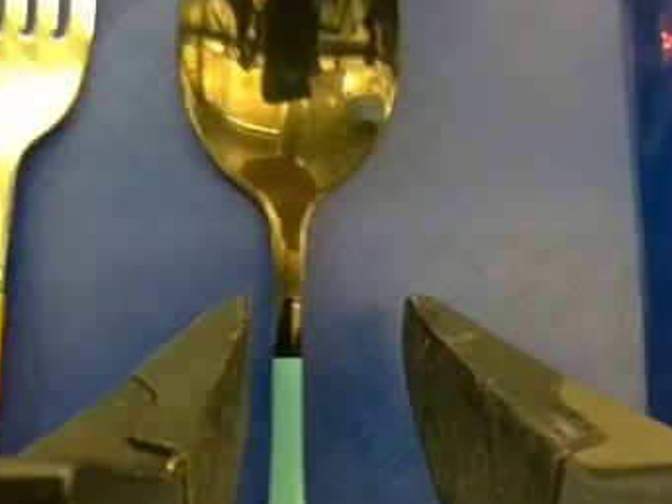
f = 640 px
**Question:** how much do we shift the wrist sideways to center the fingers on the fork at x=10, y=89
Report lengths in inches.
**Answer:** 2.5 in to the left.

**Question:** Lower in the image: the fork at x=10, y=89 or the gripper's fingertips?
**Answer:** The gripper's fingertips.

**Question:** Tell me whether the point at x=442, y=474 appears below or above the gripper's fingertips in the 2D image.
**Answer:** Below.

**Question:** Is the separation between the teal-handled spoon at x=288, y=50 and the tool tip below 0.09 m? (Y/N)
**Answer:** Y.

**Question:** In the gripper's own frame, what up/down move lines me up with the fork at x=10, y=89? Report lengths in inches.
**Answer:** 1.4 in up.

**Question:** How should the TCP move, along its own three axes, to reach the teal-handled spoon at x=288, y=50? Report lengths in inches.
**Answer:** 0.4 in to the left; 1.7 in up; 1.2 in forward.

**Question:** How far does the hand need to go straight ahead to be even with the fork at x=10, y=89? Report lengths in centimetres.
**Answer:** 3.0 cm.

